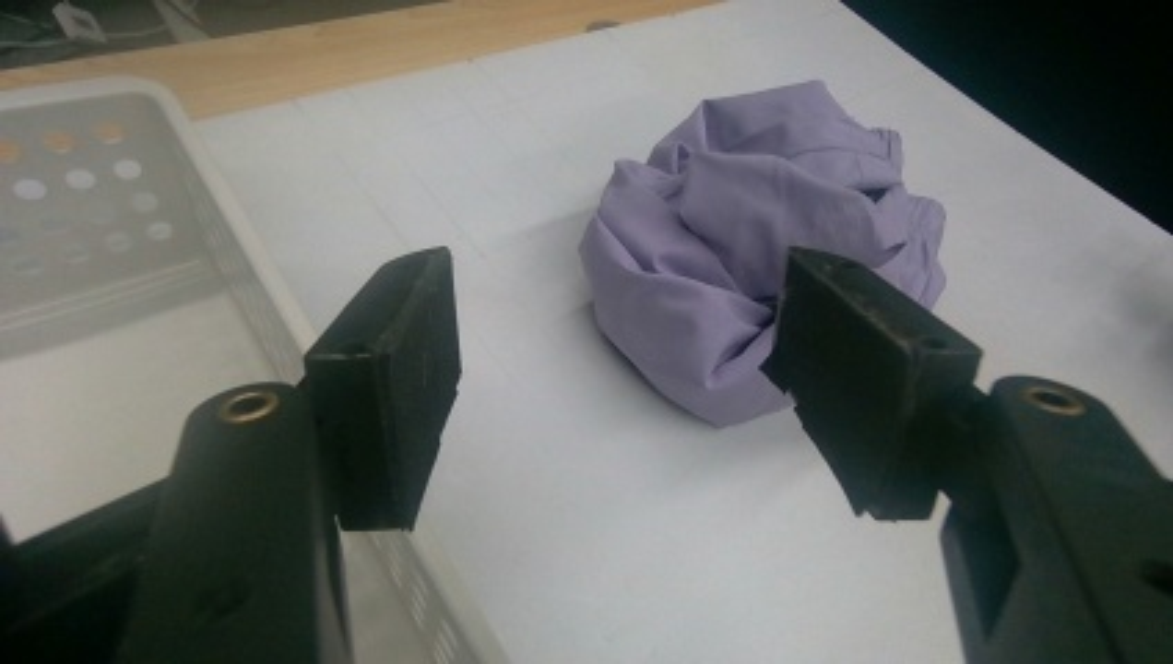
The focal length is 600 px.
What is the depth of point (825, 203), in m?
0.227
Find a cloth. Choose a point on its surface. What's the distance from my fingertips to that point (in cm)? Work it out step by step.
Where the fingertips would meet: pixel (613, 306), depth ≈ 10.8 cm
Cloth: pixel (748, 250), depth ≈ 24.5 cm
Forward = object depth − fingertip depth = 24.5 − 10.8 = 13.7 cm
Right of the fingertips ≈ 6.1 cm
Down from the fingertips ≈ -2.9 cm
Distance = √(forward² + right² + down²) = √(13.7² + 6.1² + (-2.9)²) = 15.3 cm
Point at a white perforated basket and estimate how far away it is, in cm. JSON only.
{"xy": [95, 219], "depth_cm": 23.2}
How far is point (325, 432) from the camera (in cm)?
7.6
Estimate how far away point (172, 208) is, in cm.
24.6
